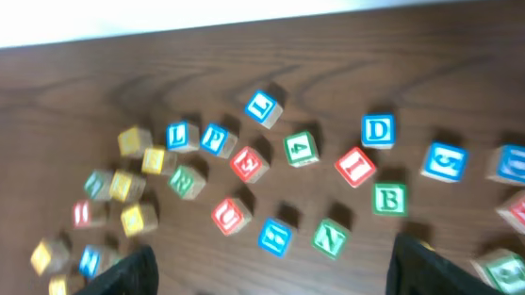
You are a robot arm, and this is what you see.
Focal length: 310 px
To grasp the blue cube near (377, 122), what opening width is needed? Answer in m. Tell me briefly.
Maybe 0.031 meters.
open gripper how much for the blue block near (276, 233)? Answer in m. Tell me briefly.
Best guess: 0.032 meters.
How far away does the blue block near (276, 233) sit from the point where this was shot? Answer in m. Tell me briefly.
I'd say 0.327 meters.
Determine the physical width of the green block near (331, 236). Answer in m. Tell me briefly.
That'd be about 0.029 meters.
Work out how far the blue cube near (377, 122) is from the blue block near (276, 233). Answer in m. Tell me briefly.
Somewhere around 0.155 meters.
